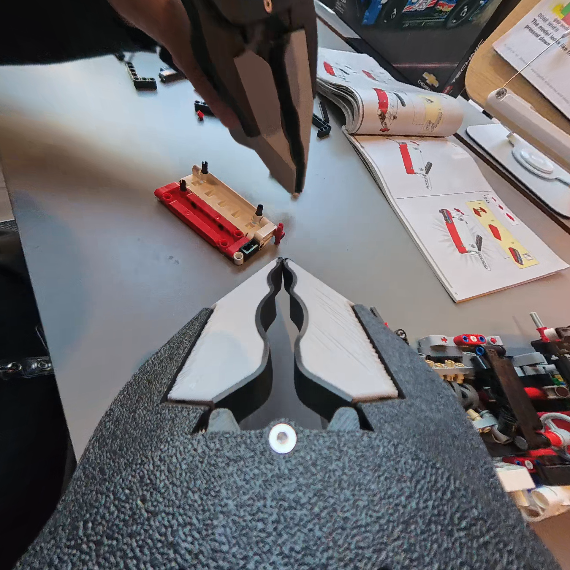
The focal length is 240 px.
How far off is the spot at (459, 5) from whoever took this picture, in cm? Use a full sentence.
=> The spot at (459, 5) is at a depth of 38.8 centimetres.
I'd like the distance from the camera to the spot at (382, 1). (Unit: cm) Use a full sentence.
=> Seen from the camera, the spot at (382, 1) lies at a depth of 48.4 centimetres.
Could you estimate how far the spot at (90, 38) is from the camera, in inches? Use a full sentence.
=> In camera coordinates, the spot at (90, 38) has a depth of 6.5 inches.
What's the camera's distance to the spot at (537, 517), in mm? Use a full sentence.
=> The spot at (537, 517) is at a depth of 119 millimetres.
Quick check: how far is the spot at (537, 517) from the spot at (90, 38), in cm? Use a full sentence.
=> The vector from the spot at (537, 517) to the spot at (90, 38) has a length of 39.0 centimetres.
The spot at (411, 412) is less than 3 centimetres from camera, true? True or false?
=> false
